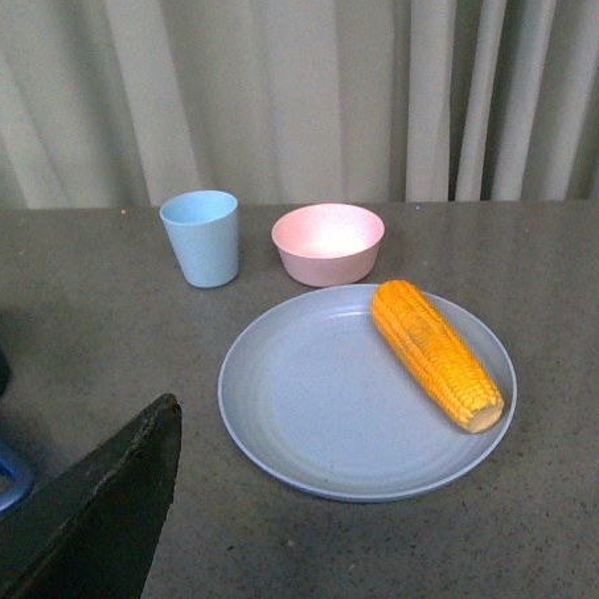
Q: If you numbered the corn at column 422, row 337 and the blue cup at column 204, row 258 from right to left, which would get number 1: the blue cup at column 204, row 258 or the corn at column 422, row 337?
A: the corn
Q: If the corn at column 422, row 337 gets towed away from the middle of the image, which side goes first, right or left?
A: right
